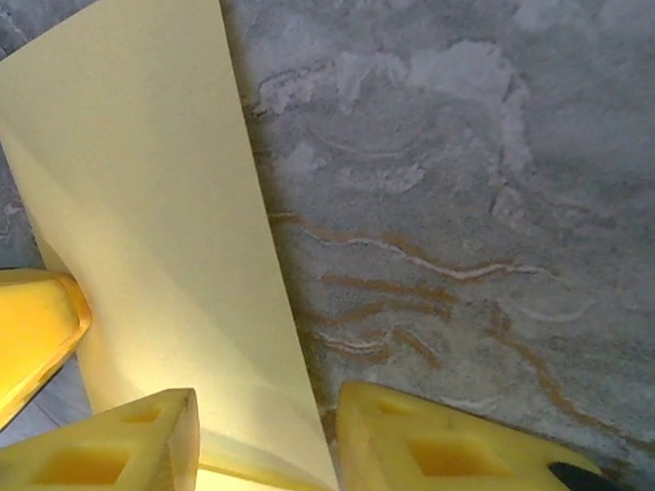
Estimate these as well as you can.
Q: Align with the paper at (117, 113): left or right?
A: Left, that's it.
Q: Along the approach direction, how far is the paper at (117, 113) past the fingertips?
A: 38 millimeters forward.
